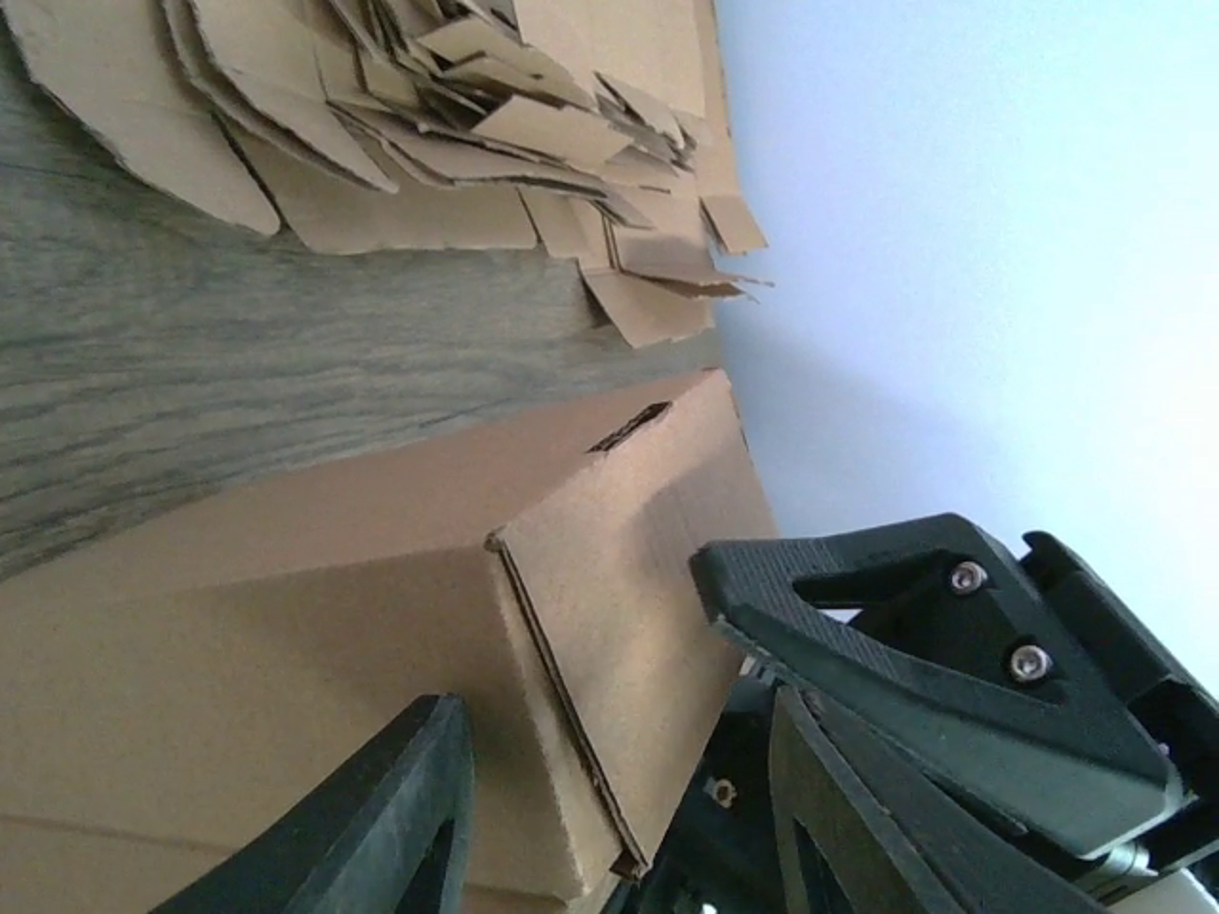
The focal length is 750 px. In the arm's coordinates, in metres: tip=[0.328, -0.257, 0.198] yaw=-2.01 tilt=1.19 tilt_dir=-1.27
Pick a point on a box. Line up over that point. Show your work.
Box: pixel (200, 661)
Going straight down, the gripper lands at: (582, 733)
Gap right in the picture ~ -0.013 m
Gap up in the picture ~ 0.009 m
Picture right, in the arm's axes = (cos(yaw), sin(yaw)) = (cos(-2.01), sin(-2.01)) = (-0.425, -0.905)
Picture up, in the arm's axes = (-sin(yaw), cos(yaw)) = (0.905, -0.425)
Move = gap right * picture right + gap up * picture up = -0.013 * (-0.425, -0.905) + 0.009 * (0.905, -0.425) = (0.014, 0.008) m
Goal = tip + move = (0.328, -0.257) + (0.014, 0.008) = (0.342, -0.249) m
Length of the move = sqrt(0.014**2 + 0.008**2) = 0.016 m
Lined up before the move (within 0.02 m)? 0.016 < 0.02, so yes
